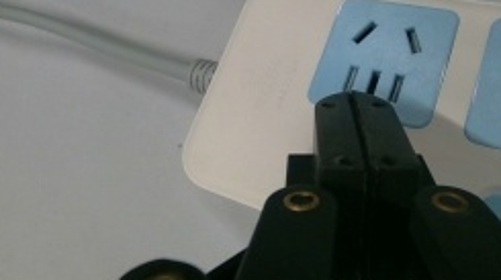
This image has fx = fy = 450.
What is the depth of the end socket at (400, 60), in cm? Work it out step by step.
Physical size ~ 3.3 cm
Edge pixels: (328, 42), (445, 72)
Apparent size = sqrt((445 - 328)**2 + (72 - 42)**2) = 121 px
Depth = focal length * physical size / apparent size = 450 * 3.3 / 121 = 12.3 cm
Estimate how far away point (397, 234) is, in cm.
7.4
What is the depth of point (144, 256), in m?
0.154
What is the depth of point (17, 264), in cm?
17.2
